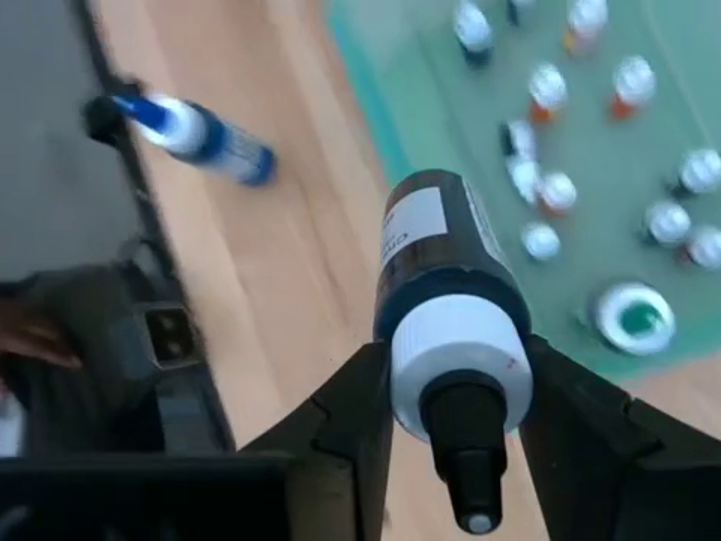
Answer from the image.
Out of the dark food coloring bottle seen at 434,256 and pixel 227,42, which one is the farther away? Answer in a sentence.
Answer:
That would be pixel 227,42.
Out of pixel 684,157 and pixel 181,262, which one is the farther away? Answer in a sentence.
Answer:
That would be pixel 181,262.
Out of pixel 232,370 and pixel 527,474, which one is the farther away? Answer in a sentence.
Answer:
That would be pixel 232,370.
